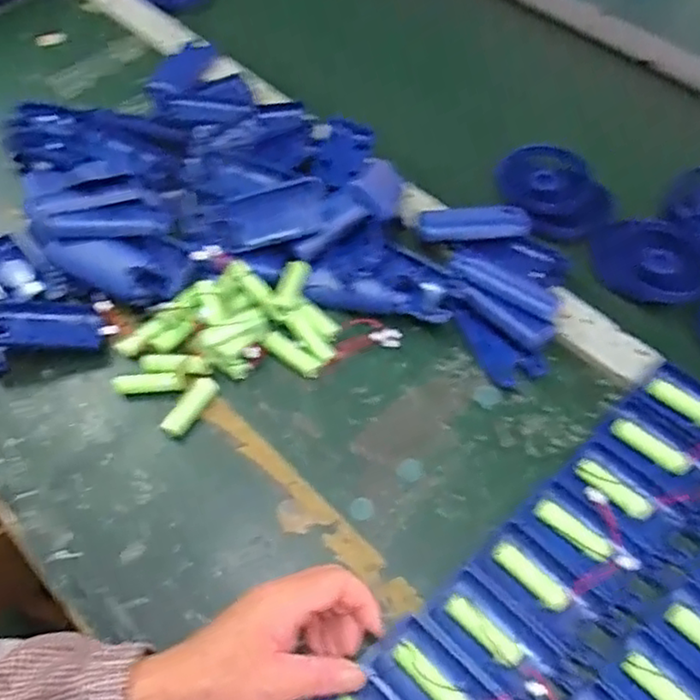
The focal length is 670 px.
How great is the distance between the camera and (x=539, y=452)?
49.1 centimetres

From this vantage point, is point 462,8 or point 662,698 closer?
point 662,698

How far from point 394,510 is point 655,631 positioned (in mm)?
180

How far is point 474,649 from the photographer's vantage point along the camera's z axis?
0.411 metres

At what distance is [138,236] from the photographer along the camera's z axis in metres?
0.555

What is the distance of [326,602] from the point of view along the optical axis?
382mm

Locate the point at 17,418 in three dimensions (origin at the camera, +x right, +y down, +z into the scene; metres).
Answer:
(-0.254, 0.052, 0.515)

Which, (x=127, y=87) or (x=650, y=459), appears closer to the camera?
(x=650, y=459)

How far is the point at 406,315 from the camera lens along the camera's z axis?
1.783 feet

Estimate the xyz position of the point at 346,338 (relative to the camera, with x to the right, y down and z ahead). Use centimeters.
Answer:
(-0.3, -0.9, 54.0)

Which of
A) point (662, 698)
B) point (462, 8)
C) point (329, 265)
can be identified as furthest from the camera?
point (462, 8)

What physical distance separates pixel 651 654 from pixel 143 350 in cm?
41.7

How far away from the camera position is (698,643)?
1.339 ft

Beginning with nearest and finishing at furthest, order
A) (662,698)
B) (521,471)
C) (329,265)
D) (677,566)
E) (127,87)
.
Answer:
(662,698)
(677,566)
(521,471)
(329,265)
(127,87)

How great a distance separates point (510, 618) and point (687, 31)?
2.922 feet

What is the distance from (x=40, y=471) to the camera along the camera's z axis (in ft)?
1.599

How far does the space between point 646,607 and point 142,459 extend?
356 millimetres

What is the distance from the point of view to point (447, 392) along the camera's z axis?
1.699 feet

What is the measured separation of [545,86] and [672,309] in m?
0.906

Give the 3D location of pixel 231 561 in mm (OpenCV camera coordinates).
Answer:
(-81, 146, 459)

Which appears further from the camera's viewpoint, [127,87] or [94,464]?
[127,87]

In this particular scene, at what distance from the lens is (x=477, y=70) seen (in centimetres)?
134.5

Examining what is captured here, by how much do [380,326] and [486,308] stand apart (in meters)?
0.085
